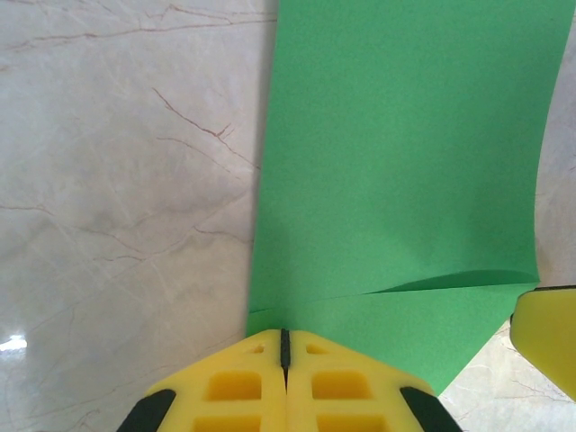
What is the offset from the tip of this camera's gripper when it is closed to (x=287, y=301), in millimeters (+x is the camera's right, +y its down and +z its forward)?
(0, -13, 0)

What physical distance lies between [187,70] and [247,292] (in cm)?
5.3

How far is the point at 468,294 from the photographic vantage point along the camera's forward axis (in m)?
0.116

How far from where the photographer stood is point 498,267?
12.0cm

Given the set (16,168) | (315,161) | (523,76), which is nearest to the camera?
(16,168)

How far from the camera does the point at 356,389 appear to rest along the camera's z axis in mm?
71

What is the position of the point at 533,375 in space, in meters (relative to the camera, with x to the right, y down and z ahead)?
(0.099, 0.063, 0.139)

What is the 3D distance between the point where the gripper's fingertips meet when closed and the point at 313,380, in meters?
0.025

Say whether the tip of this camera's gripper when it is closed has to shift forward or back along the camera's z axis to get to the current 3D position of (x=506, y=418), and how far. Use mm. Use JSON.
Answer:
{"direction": "forward", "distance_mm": 44}

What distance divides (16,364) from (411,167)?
0.350 feet

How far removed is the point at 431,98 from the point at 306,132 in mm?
40

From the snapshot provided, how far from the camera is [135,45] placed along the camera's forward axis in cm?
7.1

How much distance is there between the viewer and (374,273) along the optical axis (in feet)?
0.333

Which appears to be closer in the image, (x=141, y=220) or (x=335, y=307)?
(x=141, y=220)

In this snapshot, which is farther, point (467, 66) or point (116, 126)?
point (467, 66)

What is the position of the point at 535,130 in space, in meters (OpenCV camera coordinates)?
(0.084, -0.029, 0.116)

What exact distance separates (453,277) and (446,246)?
11mm

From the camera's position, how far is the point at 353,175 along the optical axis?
0.309 ft

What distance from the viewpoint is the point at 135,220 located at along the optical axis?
0.077 meters

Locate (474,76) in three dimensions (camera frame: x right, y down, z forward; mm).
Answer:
(57, -42, 104)

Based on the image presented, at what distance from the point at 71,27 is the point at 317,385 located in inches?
3.34

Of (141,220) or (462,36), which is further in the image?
(462,36)

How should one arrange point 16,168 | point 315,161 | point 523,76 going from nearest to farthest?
point 16,168, point 315,161, point 523,76

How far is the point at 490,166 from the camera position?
0.367 feet

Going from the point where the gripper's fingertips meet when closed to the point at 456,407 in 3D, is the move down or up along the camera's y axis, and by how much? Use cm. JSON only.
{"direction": "down", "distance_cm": 3.3}

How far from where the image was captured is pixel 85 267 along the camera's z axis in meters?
0.075

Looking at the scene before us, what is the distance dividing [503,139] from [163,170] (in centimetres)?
10.4
